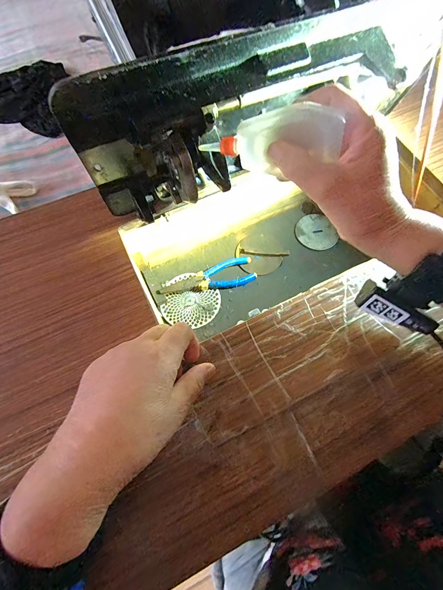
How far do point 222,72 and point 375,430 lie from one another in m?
0.345

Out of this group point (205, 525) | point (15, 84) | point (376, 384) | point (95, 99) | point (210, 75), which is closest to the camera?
point (95, 99)

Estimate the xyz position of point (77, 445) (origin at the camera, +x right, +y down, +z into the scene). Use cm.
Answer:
(-9.2, 9.6, 17.8)

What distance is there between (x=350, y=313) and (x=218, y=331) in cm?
24.5

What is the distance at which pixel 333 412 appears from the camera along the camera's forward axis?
27.4cm

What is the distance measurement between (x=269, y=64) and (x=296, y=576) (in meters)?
0.413

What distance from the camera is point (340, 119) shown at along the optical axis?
20.5 centimetres

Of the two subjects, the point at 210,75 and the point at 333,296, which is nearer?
the point at 210,75

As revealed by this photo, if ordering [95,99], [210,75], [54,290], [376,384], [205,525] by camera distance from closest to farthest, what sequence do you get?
[95,99] → [210,75] → [205,525] → [376,384] → [54,290]

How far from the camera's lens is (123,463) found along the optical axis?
18.1 cm

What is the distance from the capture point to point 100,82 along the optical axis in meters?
0.187

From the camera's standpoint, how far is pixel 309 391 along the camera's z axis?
0.280 metres

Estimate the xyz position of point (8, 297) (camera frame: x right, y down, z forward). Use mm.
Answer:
(-239, 3, 312)

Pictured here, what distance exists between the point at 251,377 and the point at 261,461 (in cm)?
7.5

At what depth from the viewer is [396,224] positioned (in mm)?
223

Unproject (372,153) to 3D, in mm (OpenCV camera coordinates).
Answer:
(112, -105, 207)

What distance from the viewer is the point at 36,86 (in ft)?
1.980

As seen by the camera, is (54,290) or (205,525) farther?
(54,290)

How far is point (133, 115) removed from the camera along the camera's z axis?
211 millimetres

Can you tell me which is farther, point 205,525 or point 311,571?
point 205,525

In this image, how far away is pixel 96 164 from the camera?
0.266 metres

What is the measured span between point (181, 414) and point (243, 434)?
7.8 cm

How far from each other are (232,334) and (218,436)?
101mm
